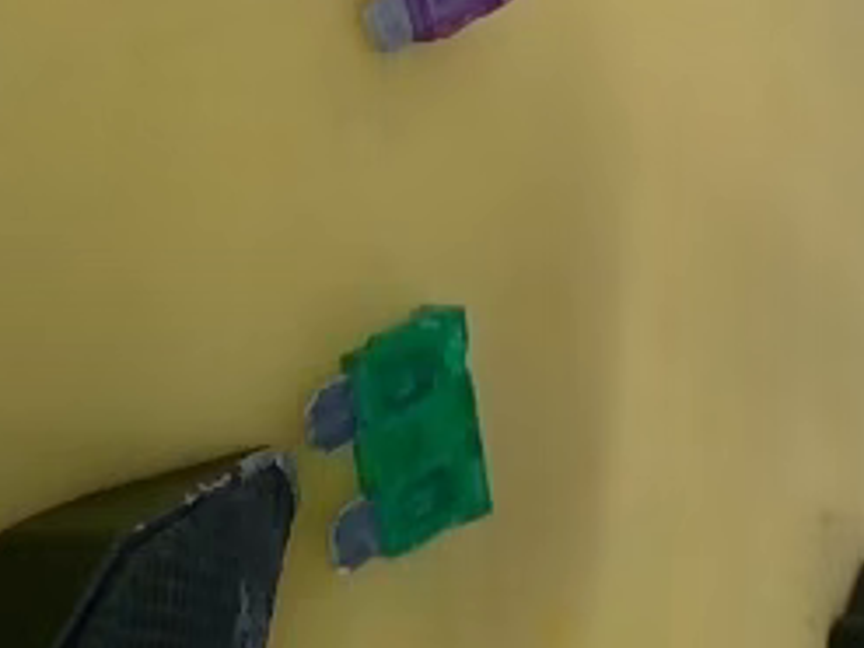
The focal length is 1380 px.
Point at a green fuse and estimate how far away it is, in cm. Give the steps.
Location: (414, 432)
Edges: (377, 335), (422, 544)
Size in pixels = √((422 - 377)² + (544 - 335)²) = 214 px
True size ≈ 1.8 cm
Depth = focal length · true size / size in pixels = 1380 · 1.8 / 214 = 11.6 cm
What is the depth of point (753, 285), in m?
0.205
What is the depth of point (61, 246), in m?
0.082
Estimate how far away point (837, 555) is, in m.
0.260
